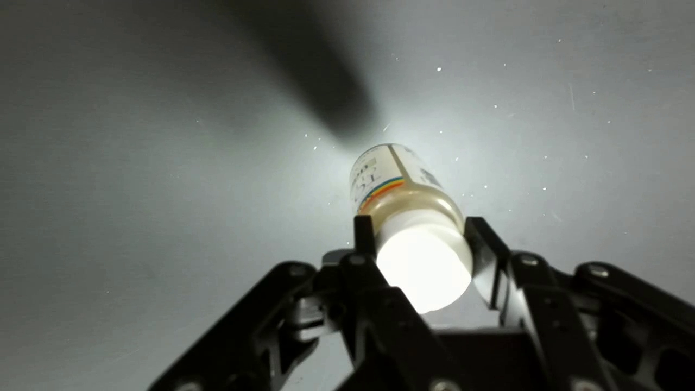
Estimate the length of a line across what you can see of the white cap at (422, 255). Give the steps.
Actual span ≈ 4.1 cm
Edge pixels: (396, 214), (453, 302)
Apparent span = √((453 - 396)² + (302 - 214)²) = 105 px
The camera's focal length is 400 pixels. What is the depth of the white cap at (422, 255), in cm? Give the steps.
Distance from the camera = focal length · actual span / apparent span = 400 · 4.1 / 105 = 15.6 cm
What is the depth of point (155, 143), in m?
0.332
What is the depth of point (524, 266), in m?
0.121
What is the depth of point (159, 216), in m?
0.354
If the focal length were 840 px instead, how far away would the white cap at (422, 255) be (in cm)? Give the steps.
Distance from the camera = focal length · actual span / apparent span = 840 · 4.1 / 105 = 32.8 cm
